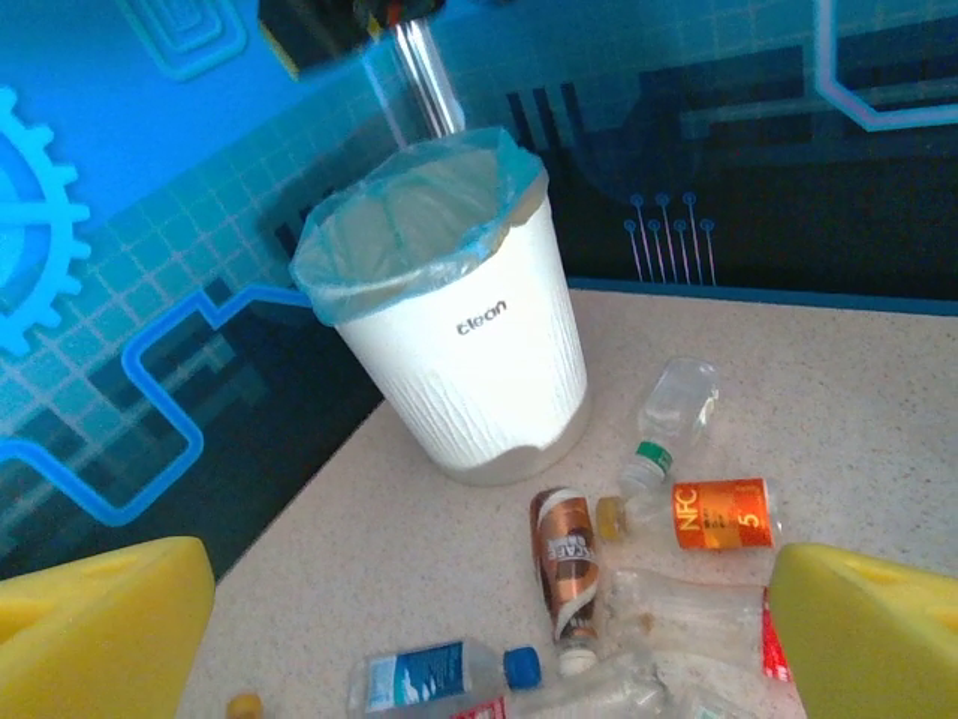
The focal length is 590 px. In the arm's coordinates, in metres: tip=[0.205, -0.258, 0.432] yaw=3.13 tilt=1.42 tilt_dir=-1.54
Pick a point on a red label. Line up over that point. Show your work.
Red label: pixel (770, 659)
Where the gripper would land: below the picture
Error right in the picture ≈ 0.083 m
Error up in the picture ≈ 0.149 m
Picture right, in the arm's axes = (cos(yaw), sin(yaw)) = (cos(3.13), sin(3.13)) = (-1.000, 0.012)
Picture up, in the arm's axes = (-sin(yaw), cos(yaw)) = (-0.012, -1.000)
Move = error right * picture right + error up * picture up = 0.083 * (-1.000, 0.012) + 0.149 * (-0.012, -1.000) = (-0.085, -0.148) m
Target = tip + move = (0.205, -0.258) + (-0.085, -0.148) = (0.120, -0.406) m
Distance to move = sqrt((-0.085)^2 + (-0.148)^2) = 0.171 m
Lined up already (within 0.02 m)? 0.171 >= 0.02, so no
